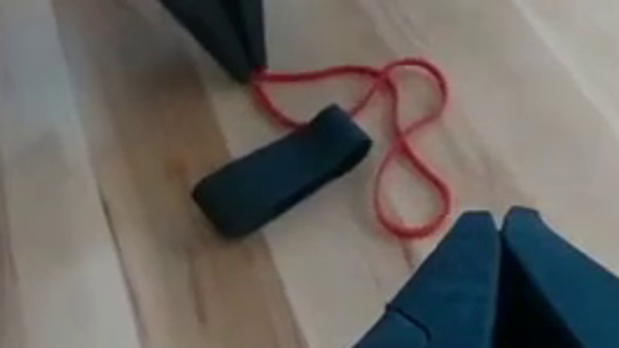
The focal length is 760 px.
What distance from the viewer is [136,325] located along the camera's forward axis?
0.772ft

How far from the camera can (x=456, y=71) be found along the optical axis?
29.1 centimetres

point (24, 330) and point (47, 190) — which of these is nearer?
point (24, 330)

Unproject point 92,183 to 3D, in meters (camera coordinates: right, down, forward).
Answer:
(-0.070, 0.002, 0.266)

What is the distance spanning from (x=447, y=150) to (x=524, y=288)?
193mm

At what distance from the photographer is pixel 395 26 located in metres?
0.306

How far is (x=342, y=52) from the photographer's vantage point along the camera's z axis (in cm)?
29.8

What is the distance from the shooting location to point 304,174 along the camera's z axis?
0.247 meters

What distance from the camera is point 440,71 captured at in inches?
11.34

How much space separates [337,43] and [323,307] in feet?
0.367

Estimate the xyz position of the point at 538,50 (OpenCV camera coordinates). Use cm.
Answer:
(9.3, -5.0, 29.7)

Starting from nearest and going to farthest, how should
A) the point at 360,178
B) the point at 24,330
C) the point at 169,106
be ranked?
the point at 24,330, the point at 360,178, the point at 169,106

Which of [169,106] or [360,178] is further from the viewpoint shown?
[169,106]

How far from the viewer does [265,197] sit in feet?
0.795

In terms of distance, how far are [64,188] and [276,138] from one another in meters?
0.071

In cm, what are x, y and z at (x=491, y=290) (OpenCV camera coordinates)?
(1.8, 1.2, 7.6)

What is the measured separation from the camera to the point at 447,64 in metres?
0.293

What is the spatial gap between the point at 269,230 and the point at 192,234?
0.95 inches

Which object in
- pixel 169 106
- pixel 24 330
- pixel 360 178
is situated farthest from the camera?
pixel 169 106

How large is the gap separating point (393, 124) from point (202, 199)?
0.245ft

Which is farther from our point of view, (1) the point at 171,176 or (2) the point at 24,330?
(1) the point at 171,176

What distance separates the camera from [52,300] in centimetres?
24.2

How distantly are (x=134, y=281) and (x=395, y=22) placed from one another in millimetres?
143
